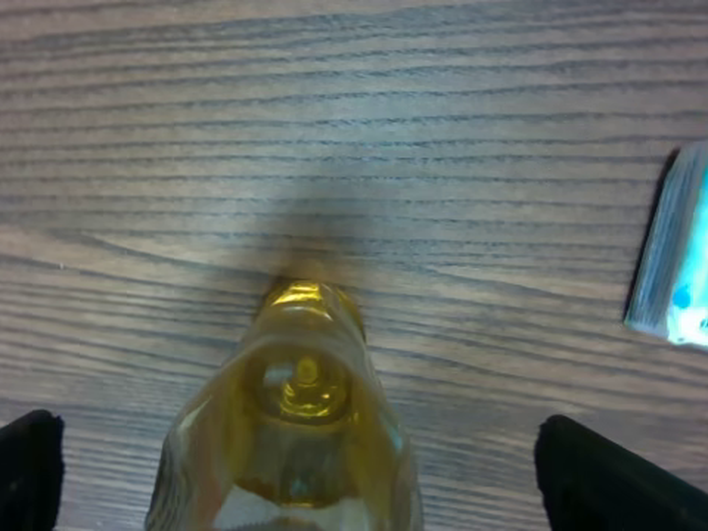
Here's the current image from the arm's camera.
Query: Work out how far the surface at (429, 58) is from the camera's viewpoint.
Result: That's 19.2 cm.
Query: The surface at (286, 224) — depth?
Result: The camera is 19.3 cm from the surface at (286, 224).
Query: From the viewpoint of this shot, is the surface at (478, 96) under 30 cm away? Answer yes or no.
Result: yes
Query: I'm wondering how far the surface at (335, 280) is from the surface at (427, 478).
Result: About 9.2 cm, straight-line.
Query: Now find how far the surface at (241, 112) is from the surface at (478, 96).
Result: That's roughly 9.5 cm.
